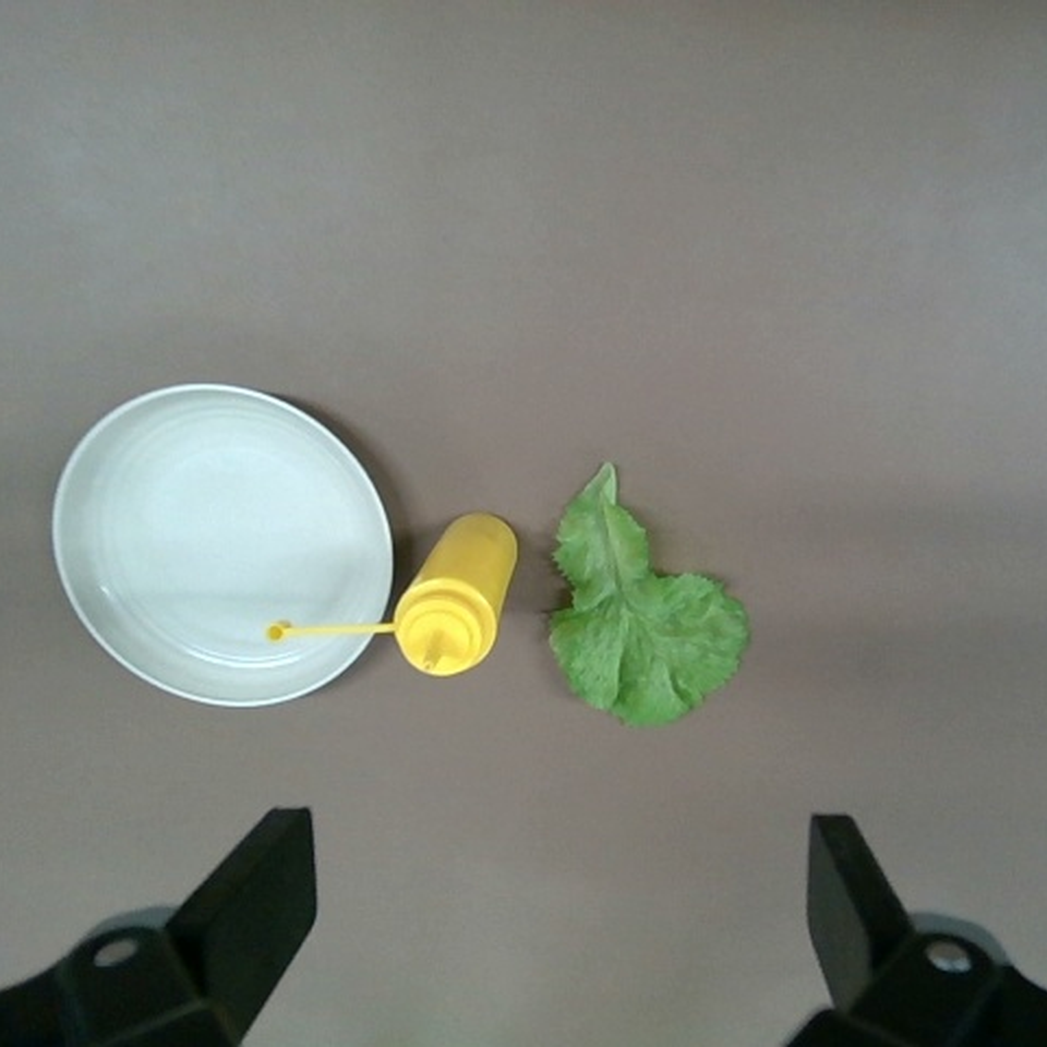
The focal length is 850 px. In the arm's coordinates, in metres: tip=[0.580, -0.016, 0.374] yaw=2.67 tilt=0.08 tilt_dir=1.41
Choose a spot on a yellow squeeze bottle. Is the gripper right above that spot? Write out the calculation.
Yellow squeeze bottle: at (452, 605)
Going straight down, the gripper lands at: (586, 511)
Gap right in the image ≈ -0.059 m
Gap up in the image ≈ -0.018 m
Image right, in the arm's axes = (cos(yaw), sin(yaw)) = (cos(2.67), sin(2.67)) = (-0.891, 0.454)
Image up, in the arm's axes = (-sin(yaw), cos(yaw)) = (-0.454, -0.891)
Move = gap right × image right + gap up × image up = -0.059 × (-0.891, 0.454) + (-0.018) × (-0.454, -0.891) = (0.061, -0.011) m
Target = tip + move = (0.580, -0.016) + (0.061, -0.011) = (0.641, -0.027) m
Length of the move = √(0.061² + (-0.011)²) = 0.062 m
Lined up (within 0.02 m)? 0.062 ≥ 0.02, so no
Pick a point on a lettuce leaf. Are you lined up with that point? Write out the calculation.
Lettuce leaf: at (646, 642)
Going straight down, the gripper lands at: (586, 511)
Gap right in the image ≈ 0.037 m
Gap up in the image ≈ -0.084 m
Image right, in the arm's axes = (cos(yaw), sin(yaw)) = (cos(2.67), sin(2.67)) = (-0.891, 0.454)
Image up, in the arm's axes = (-sin(yaw), cos(yaw)) = (-0.454, -0.891)
Move = gap right × image right + gap up × image up = 0.037 × (-0.891, 0.454) + (-0.084) × (-0.454, -0.891) = (0.005, 0.092) m
Target = tip + move = (0.580, -0.016) + (0.005, 0.092) = (0.585, 0.076) m
Length of the move = √(0.005² + 0.092²) = 0.092 m
Lined up (within 0.02 m)? 0.092 ≥ 0.02, so no
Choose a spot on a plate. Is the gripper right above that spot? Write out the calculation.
Plate: at (214, 513)
Going straight down, the gripper lands at: (586, 511)
Gap right in the image ≈ -0.227 m
Gap up in the image ≈ 0.001 m
Image right, in the arm's axes = (cos(yaw), sin(yaw)) = (cos(2.67), sin(2.67)) = (-0.891, 0.454)
Image up, in the arm's axes = (-sin(yaw), cos(yaw)) = (-0.454, -0.891)
Move = gap right × image right + gap up × image up = -0.227 × (-0.891, 0.454) + 0.001 × (-0.454, -0.891) = (0.202, -0.104) m
Target = tip + move = (0.580, -0.016) + (0.202, -0.104) = (0.782, -0.120) m
Length of the move = √(0.202² + (-0.104)²) = 0.227 m
Lined up (within 0.02 m)? 0.227 ≥ 0.02, so no
